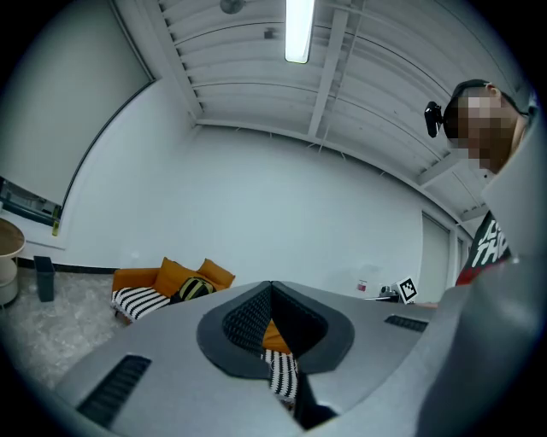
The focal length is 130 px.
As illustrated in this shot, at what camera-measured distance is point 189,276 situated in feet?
3.385

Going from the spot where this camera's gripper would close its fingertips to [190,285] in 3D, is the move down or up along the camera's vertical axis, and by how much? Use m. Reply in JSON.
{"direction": "down", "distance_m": 0.469}

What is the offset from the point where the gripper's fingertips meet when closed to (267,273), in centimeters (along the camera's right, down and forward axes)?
(-5.8, 47.6, 108.0)

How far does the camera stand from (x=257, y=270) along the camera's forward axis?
3.935ft

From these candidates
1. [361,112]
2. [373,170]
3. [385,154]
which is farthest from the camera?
[373,170]

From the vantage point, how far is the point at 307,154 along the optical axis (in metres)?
1.529

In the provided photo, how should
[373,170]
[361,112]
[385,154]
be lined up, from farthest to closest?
1. [373,170]
2. [385,154]
3. [361,112]

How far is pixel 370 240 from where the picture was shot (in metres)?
1.230

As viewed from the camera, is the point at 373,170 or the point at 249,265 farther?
the point at 373,170

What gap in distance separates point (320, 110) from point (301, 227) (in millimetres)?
1265

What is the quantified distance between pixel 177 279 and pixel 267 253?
92.2cm

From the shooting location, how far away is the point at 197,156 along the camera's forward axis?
1.582 meters

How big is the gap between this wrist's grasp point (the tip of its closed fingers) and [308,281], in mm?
1231

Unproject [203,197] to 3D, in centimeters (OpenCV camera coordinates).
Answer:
(-81.3, -25.5, 142.0)

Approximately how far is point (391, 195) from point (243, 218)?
6.343 feet

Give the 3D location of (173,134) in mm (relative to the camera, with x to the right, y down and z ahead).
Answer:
(-1400, -1198, 1358)

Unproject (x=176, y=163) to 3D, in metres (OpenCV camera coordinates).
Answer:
(-1.408, -0.820, 1.557)

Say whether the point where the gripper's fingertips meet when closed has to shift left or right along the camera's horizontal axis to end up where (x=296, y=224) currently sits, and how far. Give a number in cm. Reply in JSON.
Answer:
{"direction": "right", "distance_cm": 23.7}

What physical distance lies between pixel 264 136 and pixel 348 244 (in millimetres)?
1728

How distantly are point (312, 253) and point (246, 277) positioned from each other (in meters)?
0.689

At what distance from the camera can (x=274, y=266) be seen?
3.958ft

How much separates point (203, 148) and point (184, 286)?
1.763m

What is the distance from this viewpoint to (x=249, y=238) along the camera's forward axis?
4.217 feet

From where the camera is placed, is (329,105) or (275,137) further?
(275,137)

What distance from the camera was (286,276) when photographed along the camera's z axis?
1176mm

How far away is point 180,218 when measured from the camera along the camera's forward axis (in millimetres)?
1358

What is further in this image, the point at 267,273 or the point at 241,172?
the point at 241,172
